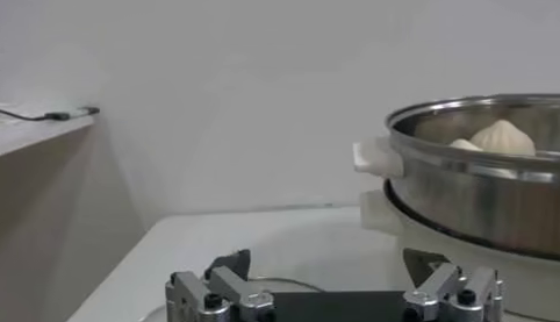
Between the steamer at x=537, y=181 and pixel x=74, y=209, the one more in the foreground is the steamer at x=537, y=181.
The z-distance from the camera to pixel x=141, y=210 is 77.6 centimeters.
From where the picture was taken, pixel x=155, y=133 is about 72.7 centimeters away.
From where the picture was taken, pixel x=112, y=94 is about 71.4 centimeters away.
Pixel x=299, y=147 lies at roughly 70.4 centimeters from the camera.
